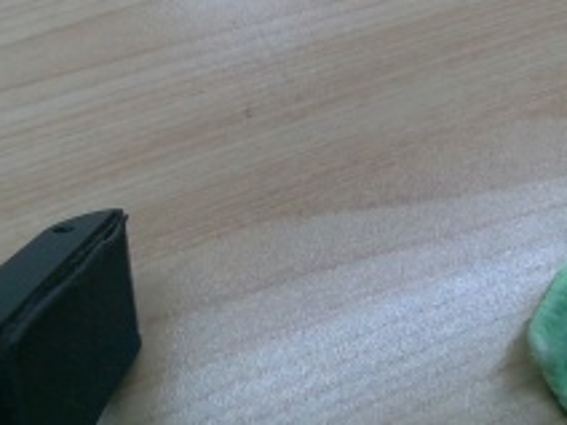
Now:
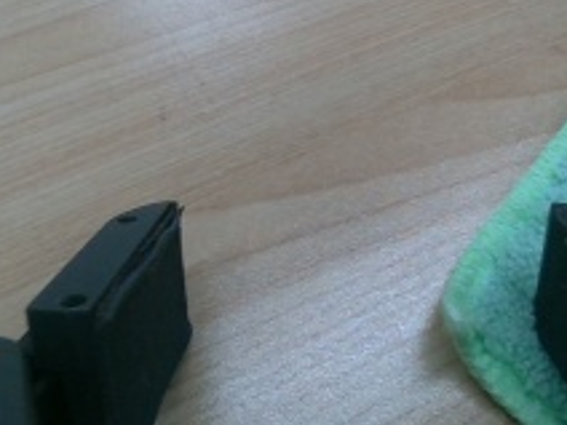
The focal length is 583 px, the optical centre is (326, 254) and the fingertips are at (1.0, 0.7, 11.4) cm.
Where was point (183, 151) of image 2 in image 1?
[269, 150]
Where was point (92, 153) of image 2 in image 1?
[174, 146]
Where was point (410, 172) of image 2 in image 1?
[507, 190]
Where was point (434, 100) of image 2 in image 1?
[532, 114]
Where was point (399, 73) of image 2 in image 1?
[496, 83]
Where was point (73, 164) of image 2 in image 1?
[155, 156]
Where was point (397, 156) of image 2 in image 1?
[493, 171]
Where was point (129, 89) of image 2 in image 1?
[214, 81]
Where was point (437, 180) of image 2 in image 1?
[536, 200]
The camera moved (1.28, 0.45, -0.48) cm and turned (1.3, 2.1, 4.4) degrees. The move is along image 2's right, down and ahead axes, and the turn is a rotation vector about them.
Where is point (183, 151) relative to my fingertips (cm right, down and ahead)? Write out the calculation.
Match in image 1: (269, 150)
Lens distortion: small
With the camera's turn undone = (269, 150) rotated by (-1.3, -2.1, -4.4) degrees = (240, 169)
Shift in x = 240 - 183 = 57 px
Pixels from centre = 240 - 326 = -86 px
Depth = (focal length * move right - pixels from centre * move ahead) / shift = (583 * 1.28 - (-86) * (-0.48)) / 57 = (746.24 - 41.28) / 57 = 704.96 / 57 = 12.4 cm
Right of the camera = (x - centre x) * depth / focal length = (183 - 326) * 12.4 / 583 = -3.0 cm
Down from the camera = (y - centre y) * depth / focal length = (151 - 254) * 12.4 / 583 = -2.2 cm
Offset = (right, down, depth) - fingertips = (-3.0, -2.2, 12.4) - (1.0, 0.7, 11.4) = (-4.0, -2.9, 1.0) cm
Between the fingers? no
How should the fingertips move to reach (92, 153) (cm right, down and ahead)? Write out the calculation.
Match in image 1: (174, 146)
Lens distortion: small
With the camera's turn undone = (174, 146) rotated by (-1.3, -2.1, -4.4) degrees = (144, 171)
Shift in x = 144 - 92 = 52 px
Pixels from centre = 144 - 326 = -182 px
Depth = (focal length * move right - pixels from centre * move ahead) / shift = (583 * 1.28 - (-182) * (-0.48)) / 52 = (746.24 - 87.36) / 52 = 658.88 / 52 = 12.7 cm
Right of the camera = (x - centre x) * depth / focal length = (92 - 326) * 12.7 / 583 = -5.1 cm
Down from the camera = (y - centre y) * depth / focal length = (153 - 254) * 12.7 / 583 = -2.2 cm
Offset = (right, down, depth) - fingertips = (-5.1, -2.2, 12.7) - (1.0, 0.7, 11.4) = (-6.1, -2.9, 1.3) cm
Between the fingers? no
